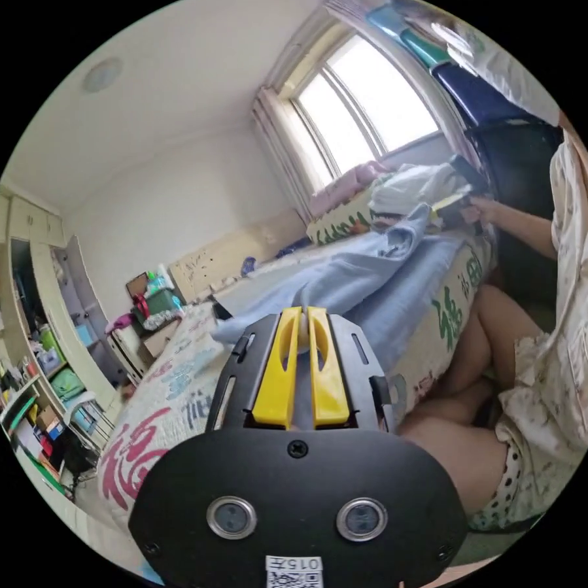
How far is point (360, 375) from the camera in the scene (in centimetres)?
7.1

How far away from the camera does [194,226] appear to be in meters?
2.368

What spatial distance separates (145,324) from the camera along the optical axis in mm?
1710

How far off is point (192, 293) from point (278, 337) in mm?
2575

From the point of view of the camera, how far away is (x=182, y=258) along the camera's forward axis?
2.300 meters

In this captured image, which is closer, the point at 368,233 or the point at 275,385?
the point at 275,385

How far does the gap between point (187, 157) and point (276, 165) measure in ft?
4.825

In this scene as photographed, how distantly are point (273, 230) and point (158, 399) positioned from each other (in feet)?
9.297

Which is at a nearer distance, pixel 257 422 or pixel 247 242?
pixel 257 422

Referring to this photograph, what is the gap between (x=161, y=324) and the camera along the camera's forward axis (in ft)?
5.615

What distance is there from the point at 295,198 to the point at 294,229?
522mm

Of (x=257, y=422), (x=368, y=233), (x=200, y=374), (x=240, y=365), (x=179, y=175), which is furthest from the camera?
(x=179, y=175)

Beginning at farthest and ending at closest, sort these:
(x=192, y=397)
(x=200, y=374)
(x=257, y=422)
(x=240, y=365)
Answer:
1. (x=200, y=374)
2. (x=192, y=397)
3. (x=240, y=365)
4. (x=257, y=422)

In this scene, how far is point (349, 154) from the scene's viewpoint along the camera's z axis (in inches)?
75.97

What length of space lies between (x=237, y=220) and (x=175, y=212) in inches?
37.55

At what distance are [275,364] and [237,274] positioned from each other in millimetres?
2578

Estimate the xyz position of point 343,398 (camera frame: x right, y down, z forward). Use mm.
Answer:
(19, 41, 63)

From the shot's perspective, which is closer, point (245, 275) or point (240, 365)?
point (240, 365)

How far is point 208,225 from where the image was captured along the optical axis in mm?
2450

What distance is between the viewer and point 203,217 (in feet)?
7.903

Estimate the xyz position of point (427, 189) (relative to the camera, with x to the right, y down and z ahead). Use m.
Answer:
(0.479, -0.393, 0.499)

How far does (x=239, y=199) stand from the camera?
2.622 meters

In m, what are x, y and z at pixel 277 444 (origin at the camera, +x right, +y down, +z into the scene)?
(-0.006, 0.045, 0.044)
